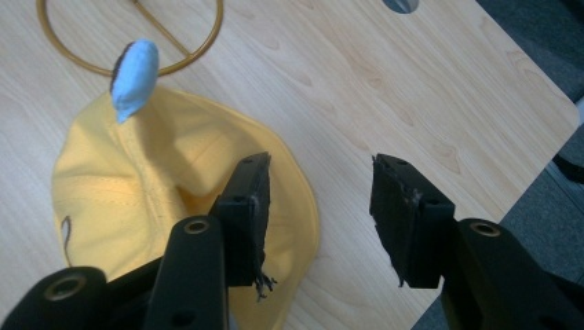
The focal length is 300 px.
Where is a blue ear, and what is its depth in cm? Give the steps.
Pixel: (137, 66)
Opposite edges: (124, 120), (144, 40)
Size in pixels = √((144 - 124)² + (120 - 40)²) = 82 px
Real size ≈ 3.8 cm
Depth = focal length × real size / size in pixels = 300 × 3.8 / 82 = 13.9 cm
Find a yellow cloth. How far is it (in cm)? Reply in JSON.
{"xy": [145, 168], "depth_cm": 12.6}
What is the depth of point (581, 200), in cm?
107.5
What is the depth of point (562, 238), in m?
1.029
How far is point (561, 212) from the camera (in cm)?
105.1
